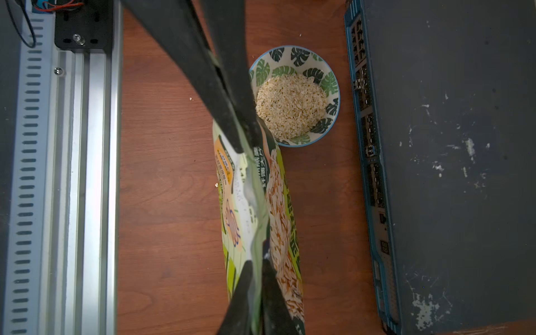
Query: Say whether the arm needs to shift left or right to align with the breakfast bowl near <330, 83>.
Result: right
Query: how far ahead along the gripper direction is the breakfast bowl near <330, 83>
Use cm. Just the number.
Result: 20.4
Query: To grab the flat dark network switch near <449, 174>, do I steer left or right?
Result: right
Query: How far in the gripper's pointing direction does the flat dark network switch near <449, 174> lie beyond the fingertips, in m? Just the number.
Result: 0.166
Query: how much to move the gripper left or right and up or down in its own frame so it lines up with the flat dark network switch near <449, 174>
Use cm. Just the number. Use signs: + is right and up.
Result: 26.2, -3.9
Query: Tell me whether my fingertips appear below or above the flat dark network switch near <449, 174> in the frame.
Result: below
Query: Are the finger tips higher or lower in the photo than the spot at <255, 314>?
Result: higher
